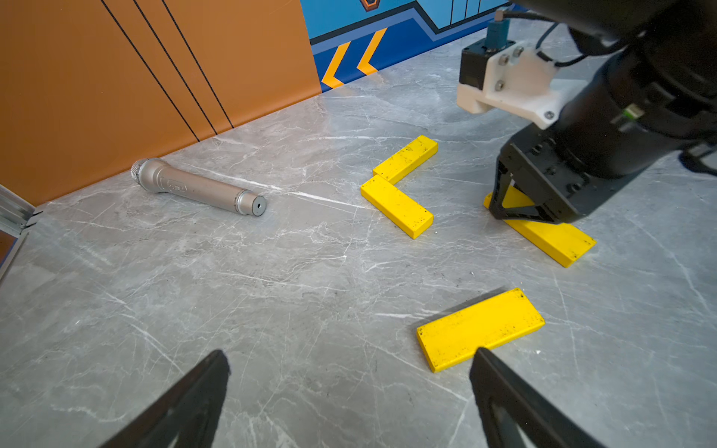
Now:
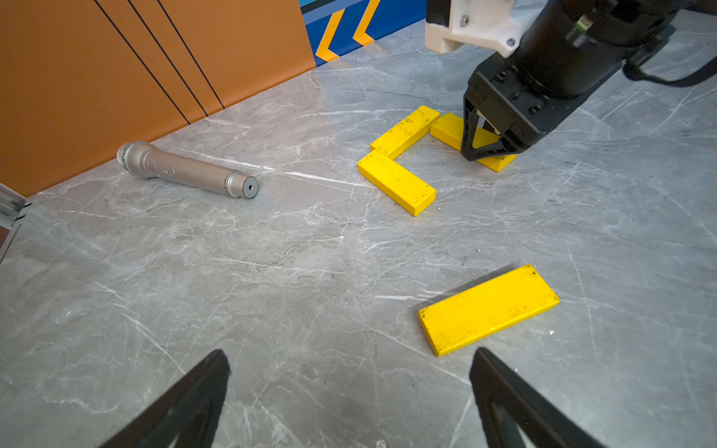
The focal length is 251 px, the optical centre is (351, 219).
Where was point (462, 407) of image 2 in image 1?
[456, 420]
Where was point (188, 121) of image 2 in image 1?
[198, 138]
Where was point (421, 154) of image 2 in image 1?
[420, 180]
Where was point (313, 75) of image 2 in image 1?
[319, 101]
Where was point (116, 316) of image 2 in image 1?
[125, 326]
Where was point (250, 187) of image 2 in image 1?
[258, 206]
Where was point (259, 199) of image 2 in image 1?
[266, 217]
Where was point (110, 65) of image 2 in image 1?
[129, 85]
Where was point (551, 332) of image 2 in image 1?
[538, 351]
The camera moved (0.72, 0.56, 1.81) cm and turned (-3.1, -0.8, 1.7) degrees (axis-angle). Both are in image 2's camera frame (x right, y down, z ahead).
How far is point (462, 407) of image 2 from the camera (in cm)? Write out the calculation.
Same point in image 1: (456, 420)
Lens distortion: small, but non-square pixels can throw off triangulation
Estimated depth ≈ 16.2 cm
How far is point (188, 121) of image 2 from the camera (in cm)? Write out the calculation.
Same point in image 1: (198, 138)
Lens distortion: small
Without the rotation = (198, 138) rotated by (3.1, 0.8, -1.7) degrees = (197, 128)
Disparity in x = 197 − 188 = 9 px, too small to triangulate
Estimated depth ≈ 49.1 cm
